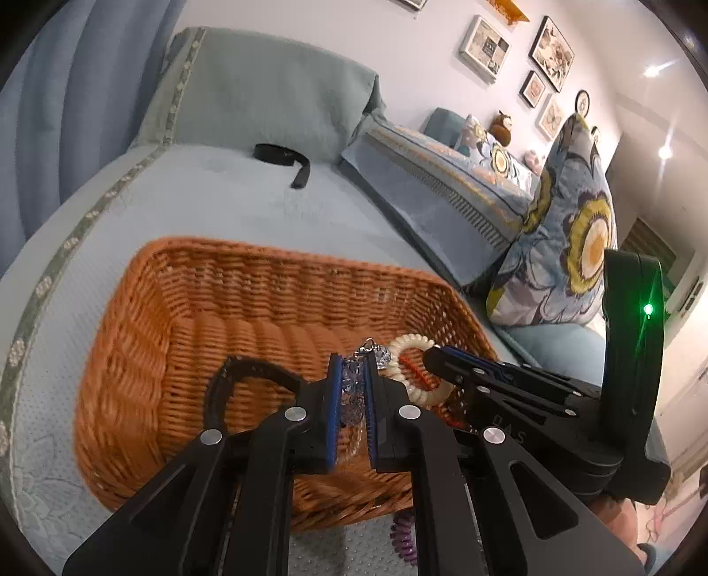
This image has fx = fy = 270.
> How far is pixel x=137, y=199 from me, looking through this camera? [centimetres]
Maybe 32 centimetres.
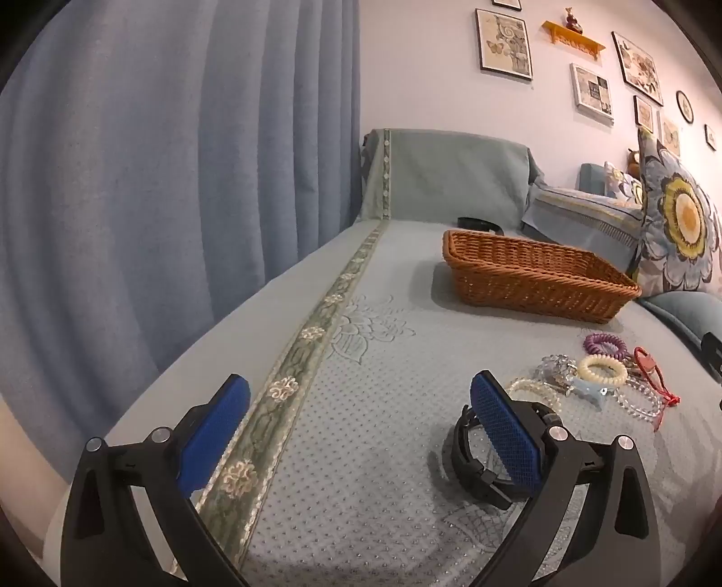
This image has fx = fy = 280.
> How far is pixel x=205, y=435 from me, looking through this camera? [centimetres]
Maybe 7 centimetres.
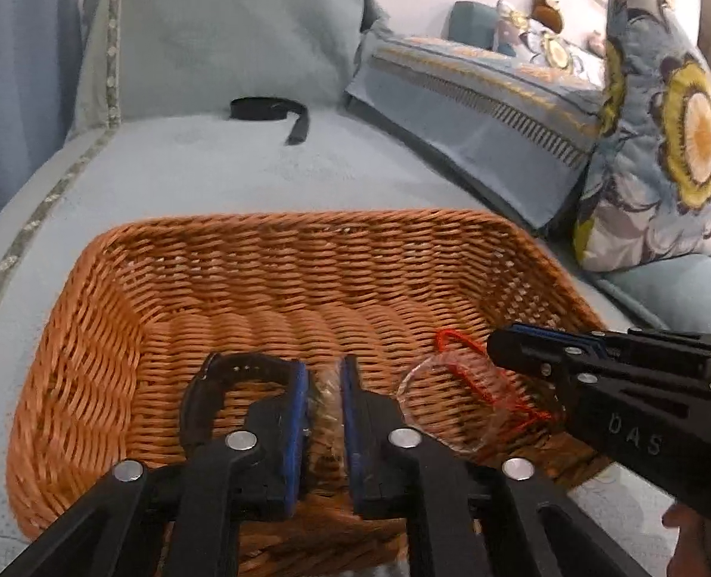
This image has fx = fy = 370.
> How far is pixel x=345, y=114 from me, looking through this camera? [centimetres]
Maybe 86 centimetres.
